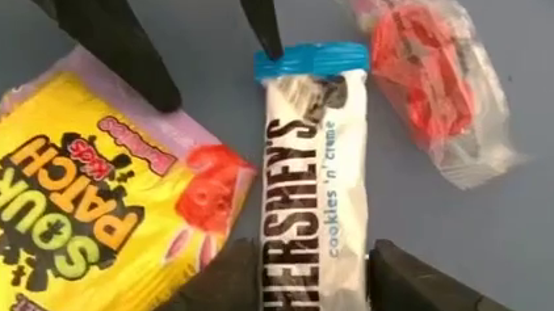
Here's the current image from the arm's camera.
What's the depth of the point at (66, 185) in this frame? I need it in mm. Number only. 107
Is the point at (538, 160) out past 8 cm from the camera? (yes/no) yes
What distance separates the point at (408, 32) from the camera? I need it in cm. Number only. 12.4
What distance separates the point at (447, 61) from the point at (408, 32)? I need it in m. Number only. 0.014
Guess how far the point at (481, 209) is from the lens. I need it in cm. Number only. 11.6
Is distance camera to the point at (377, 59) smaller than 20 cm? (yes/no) yes
